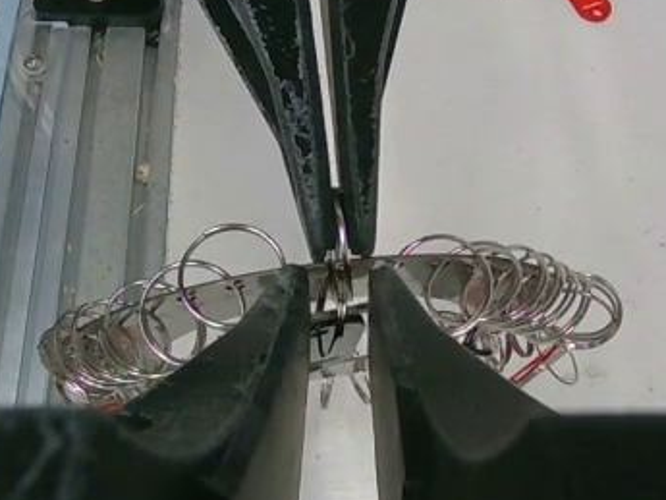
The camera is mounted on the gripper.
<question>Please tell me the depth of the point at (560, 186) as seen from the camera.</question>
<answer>About 39.6 cm</answer>
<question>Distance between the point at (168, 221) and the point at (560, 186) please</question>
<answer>About 20.4 cm</answer>
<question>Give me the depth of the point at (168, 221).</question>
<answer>About 37.3 cm</answer>
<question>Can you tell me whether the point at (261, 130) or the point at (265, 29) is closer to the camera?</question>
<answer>The point at (265, 29)</answer>
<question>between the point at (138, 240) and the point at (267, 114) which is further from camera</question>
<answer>The point at (138, 240)</answer>
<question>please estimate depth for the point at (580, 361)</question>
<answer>About 36.0 cm</answer>
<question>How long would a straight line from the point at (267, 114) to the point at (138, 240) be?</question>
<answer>About 24.1 cm</answer>
